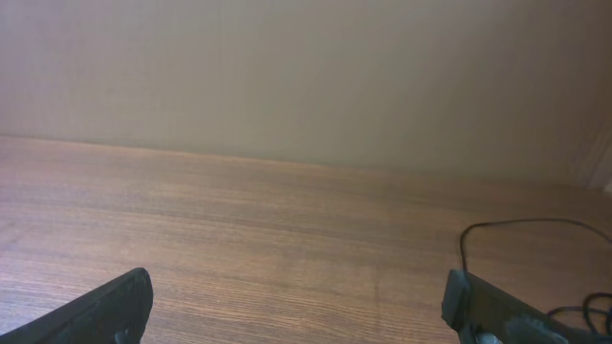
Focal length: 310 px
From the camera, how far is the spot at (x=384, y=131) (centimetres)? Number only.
61.3

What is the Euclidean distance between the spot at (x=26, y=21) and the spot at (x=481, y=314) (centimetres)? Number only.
83.8

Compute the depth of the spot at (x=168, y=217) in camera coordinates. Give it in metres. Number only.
0.445

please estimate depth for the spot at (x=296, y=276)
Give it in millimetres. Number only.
354

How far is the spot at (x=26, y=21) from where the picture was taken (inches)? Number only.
23.3

